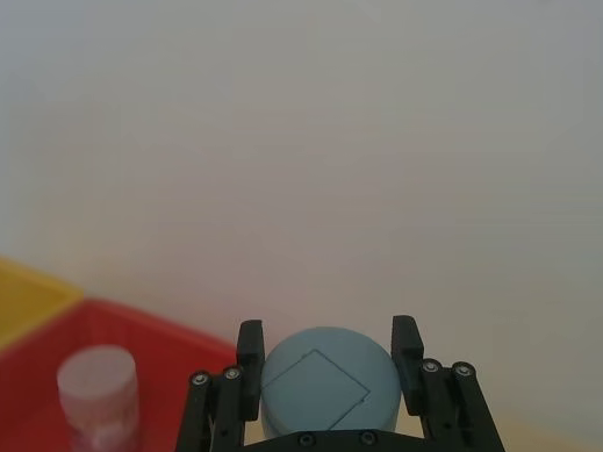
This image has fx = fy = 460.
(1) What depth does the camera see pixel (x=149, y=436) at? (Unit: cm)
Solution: approx. 37.1cm
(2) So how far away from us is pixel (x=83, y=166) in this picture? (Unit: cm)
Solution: approx. 47.9cm
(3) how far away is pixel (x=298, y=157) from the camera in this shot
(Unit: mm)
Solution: approx. 361mm
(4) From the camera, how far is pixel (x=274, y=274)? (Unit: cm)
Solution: approx. 41.6cm
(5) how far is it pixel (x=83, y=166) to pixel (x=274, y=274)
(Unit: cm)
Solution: approx. 23.8cm
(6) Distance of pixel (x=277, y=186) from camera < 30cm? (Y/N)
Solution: N
